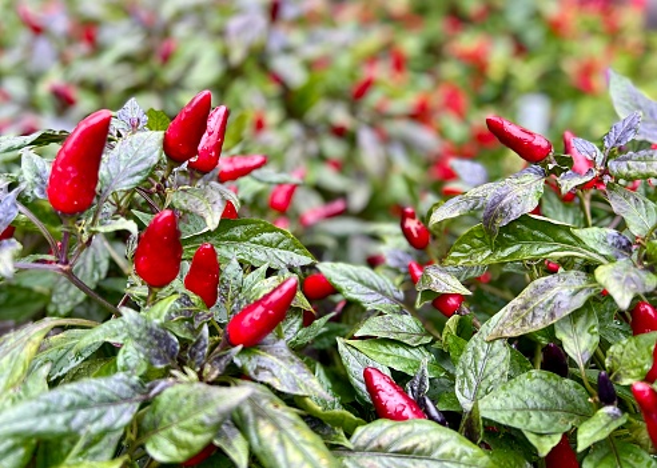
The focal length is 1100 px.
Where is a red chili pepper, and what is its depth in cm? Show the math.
Position in the image: (79, 164)
Edges: (62, 212), (99, 111)
Size in the image = sqrt((99 - 62)^2 + (212 - 111)^2) = 108 px
Real size ≈ 3.4 cm
Distance from the camera = focal length * real size / size in the image = 1100 * 3.4 / 108 = 34.6 cm
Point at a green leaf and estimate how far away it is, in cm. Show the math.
Position in the image: (521, 244)
Edges: (452, 247), (602, 256)
Size in the image = sqrt((602 - 452)^2 + (256 - 247)^2) = 150 px
Real size ≈ 5.2 cm
Distance from the camera = focal length * real size / size in the image = 1100 * 5.2 / 150 = 38.1 cm
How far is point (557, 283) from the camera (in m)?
0.356
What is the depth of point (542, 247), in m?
0.374
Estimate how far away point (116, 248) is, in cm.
46.1
